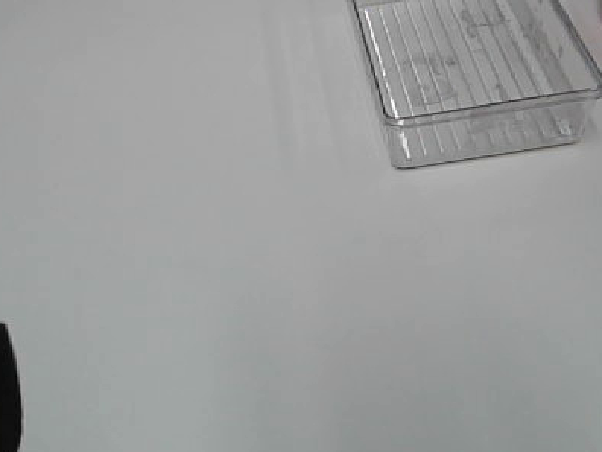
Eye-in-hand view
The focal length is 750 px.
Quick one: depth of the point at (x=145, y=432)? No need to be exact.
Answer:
0.38 m
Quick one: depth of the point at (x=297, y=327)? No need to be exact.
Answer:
0.41 m
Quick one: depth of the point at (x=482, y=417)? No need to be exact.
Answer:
0.37 m
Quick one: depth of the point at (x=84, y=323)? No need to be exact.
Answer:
0.42 m
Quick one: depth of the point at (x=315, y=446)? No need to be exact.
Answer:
0.37 m
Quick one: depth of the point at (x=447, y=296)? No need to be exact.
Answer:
0.41 m
